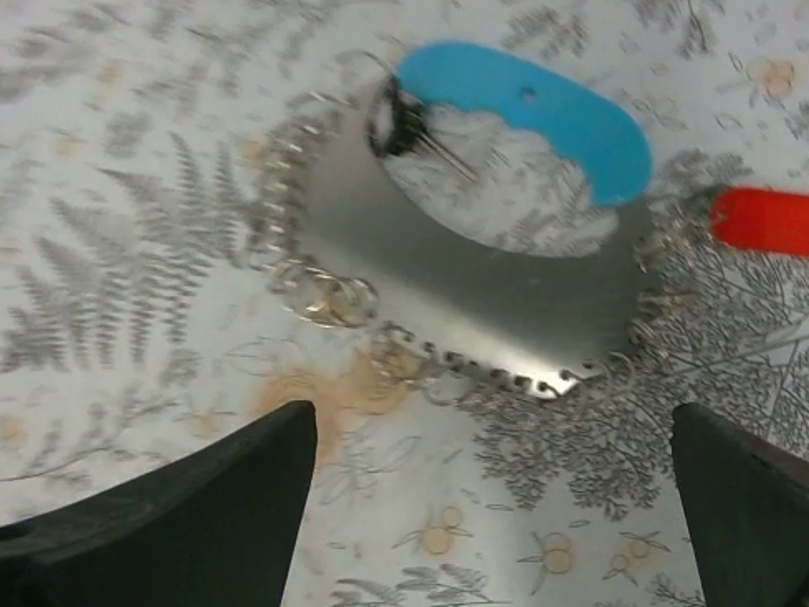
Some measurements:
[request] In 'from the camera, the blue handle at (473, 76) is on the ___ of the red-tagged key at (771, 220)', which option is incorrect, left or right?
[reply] right
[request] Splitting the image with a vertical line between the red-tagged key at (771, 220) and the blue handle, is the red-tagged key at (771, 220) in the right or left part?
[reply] right
